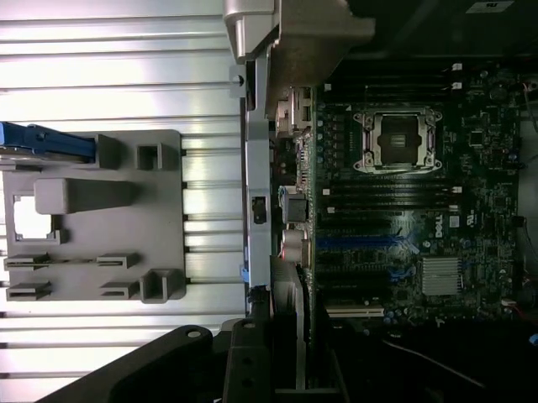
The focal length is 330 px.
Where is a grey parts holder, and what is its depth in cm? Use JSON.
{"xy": [120, 214], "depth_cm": 40.3}
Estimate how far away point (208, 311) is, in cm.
41.3
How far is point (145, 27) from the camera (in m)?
0.392
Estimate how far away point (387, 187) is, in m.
0.382
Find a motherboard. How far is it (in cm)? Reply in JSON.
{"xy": [408, 167], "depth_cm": 38.0}
